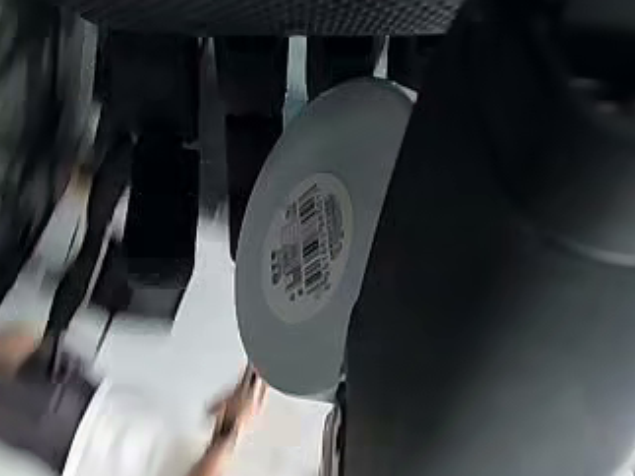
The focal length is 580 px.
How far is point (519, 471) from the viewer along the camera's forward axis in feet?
0.194

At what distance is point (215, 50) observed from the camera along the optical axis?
0.122 m

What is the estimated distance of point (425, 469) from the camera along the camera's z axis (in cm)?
6.1

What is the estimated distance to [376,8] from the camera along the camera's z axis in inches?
2.50

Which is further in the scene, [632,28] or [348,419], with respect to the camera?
[348,419]

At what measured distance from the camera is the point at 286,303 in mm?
105

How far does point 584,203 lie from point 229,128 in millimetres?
103

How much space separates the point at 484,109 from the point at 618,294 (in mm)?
18

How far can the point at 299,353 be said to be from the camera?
10.0 centimetres

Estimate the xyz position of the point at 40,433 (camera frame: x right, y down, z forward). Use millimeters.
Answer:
(-621, 436, 1292)

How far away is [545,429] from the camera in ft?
0.182

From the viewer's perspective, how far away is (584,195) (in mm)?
43

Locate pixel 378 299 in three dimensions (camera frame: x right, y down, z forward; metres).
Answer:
(0.006, 0.006, 0.062)

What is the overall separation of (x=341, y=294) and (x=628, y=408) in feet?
0.158

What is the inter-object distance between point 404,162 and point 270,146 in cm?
8.0

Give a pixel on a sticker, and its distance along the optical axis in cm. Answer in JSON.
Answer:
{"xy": [309, 242], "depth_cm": 10.3}

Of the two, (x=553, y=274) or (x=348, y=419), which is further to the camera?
(x=348, y=419)
